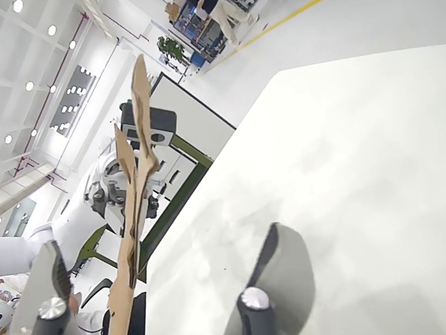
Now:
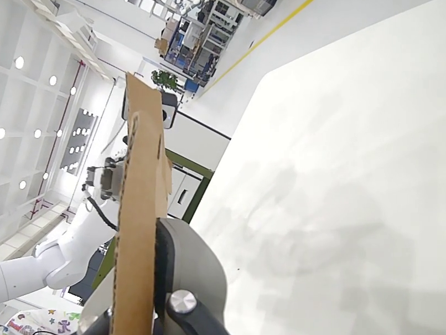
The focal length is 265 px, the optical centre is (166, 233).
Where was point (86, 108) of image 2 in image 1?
[84, 66]
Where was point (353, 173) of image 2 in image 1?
[346, 204]
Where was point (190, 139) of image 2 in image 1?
[189, 119]
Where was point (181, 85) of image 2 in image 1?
[187, 57]
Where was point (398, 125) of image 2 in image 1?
[397, 168]
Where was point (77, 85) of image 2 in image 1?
[77, 39]
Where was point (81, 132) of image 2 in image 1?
[76, 90]
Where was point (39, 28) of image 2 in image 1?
out of view
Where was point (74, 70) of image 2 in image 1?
[76, 22]
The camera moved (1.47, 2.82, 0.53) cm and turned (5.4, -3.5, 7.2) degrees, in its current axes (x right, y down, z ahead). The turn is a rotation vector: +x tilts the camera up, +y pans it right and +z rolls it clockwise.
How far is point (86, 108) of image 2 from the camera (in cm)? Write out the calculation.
In image 1: (84, 66)
Lens distortion: small
Corrected for the turn = (84, 66) rotated by (-5.4, 3.5, -7.2) degrees = (88, 111)
Shift in y = 111 - 108 = 3 px, too small to triangulate
Depth ~ 628.5 cm
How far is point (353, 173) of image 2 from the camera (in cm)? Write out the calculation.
In image 1: (346, 204)
Lens distortion: too large to triangulate
Depth ~ 24.6 cm
